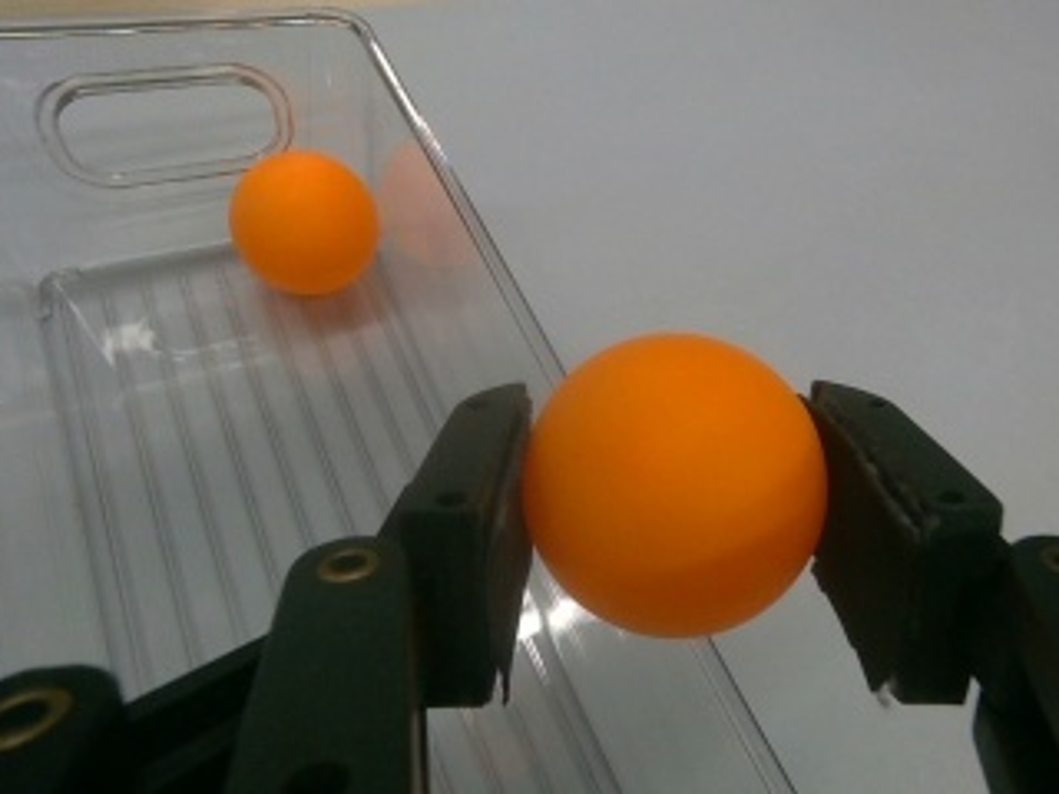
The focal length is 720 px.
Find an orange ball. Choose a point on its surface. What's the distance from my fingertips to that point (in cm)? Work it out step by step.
Where the fingertips would meet: pixel (660, 445), depth: about 11.4 cm
Orange ball: pixel (673, 474), depth: about 6.9 cm
Ahead = object depth - fingertip depth = 6.9 - 11.4 = -4.5 cm
Right of the fingertips: about -0.3 cm
Down from the fingertips: about 0.0 cm
Total distance = sqrt(ahead^2 + right^2 + down^2) = sqrt((-4.5)^2 + (-0.3)^2 + 0.0^2) = 4.5 cm
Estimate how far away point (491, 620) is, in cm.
7.3
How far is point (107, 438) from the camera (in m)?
0.183
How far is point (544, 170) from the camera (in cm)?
27.6
